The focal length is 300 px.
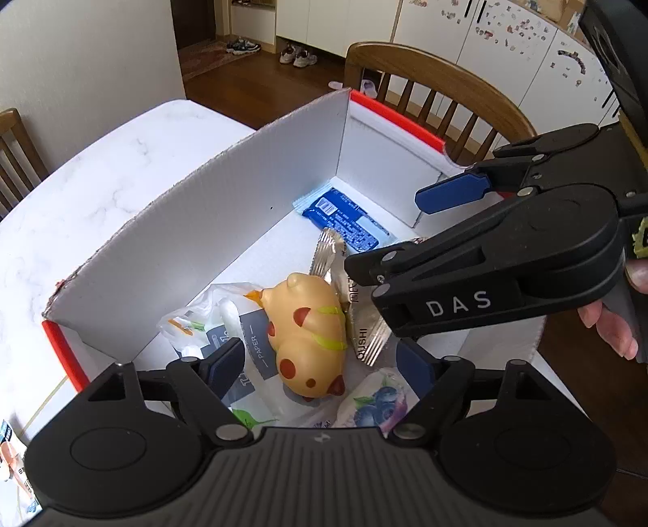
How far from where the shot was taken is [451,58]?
1231 mm

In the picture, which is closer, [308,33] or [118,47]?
[118,47]

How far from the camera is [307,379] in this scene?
0.16 meters

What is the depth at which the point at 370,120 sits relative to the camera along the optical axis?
0.753 feet

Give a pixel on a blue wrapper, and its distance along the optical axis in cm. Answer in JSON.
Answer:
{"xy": [345, 221], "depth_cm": 26.7}

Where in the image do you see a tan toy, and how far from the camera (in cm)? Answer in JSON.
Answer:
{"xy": [310, 336], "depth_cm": 16.6}

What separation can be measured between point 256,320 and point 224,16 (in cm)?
299.1

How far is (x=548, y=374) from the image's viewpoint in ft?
0.74

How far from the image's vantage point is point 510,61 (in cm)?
101.9

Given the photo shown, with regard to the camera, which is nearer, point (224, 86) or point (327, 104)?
point (327, 104)

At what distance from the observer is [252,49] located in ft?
6.42

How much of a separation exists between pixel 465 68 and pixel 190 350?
1.75 meters

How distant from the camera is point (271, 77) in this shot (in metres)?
1.79

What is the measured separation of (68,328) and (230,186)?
0.457 feet

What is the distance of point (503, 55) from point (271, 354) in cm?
168.5

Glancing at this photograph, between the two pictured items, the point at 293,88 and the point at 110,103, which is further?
the point at 293,88

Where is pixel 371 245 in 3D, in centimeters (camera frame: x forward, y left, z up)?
(25.9, -4.3, 2.0)

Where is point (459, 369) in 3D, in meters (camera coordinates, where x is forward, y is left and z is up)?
(0.087, -0.045, -0.033)

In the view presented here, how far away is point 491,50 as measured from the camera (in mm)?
1042
